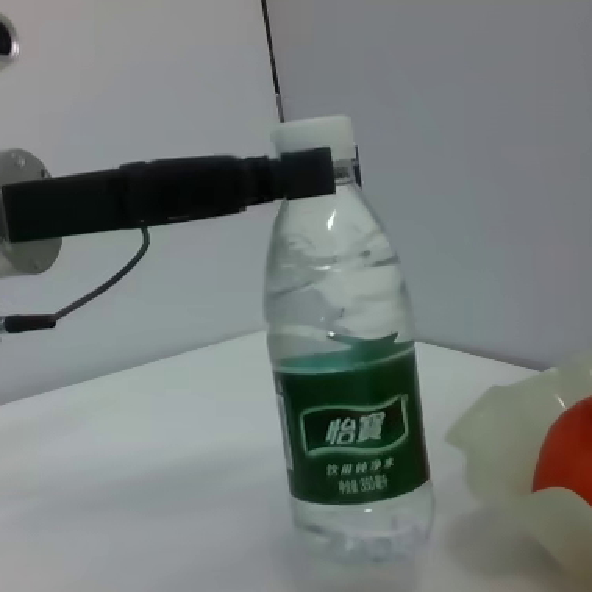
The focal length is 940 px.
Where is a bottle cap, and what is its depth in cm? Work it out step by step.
Pixel: (331, 133)
Opposite edges: (274, 144), (353, 137)
Size in pixels = √((353 - 274)² + (144 - 137)²) = 79 px
Actual size ≈ 3.1 cm
Distance = focal length × actual size / size in pixels = 940 × 3.1 / 79 = 36.9 cm
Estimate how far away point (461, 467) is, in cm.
54.3
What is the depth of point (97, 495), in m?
0.588
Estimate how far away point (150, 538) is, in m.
0.516
